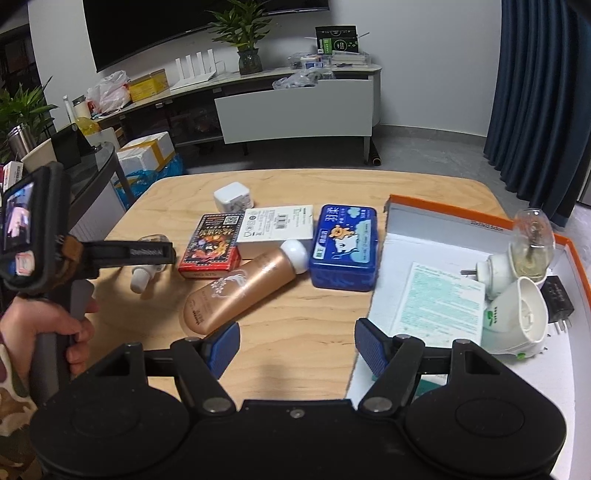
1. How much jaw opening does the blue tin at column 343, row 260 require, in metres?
Around 0.056 m.
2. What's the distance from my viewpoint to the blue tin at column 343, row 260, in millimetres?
Around 231 mm.
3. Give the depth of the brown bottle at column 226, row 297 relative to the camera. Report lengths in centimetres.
Around 23.1 cm.
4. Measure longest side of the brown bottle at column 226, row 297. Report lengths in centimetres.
Around 12.8 cm.
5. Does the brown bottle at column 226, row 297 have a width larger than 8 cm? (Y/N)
N.
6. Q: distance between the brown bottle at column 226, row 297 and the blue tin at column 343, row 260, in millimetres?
Around 105 mm.
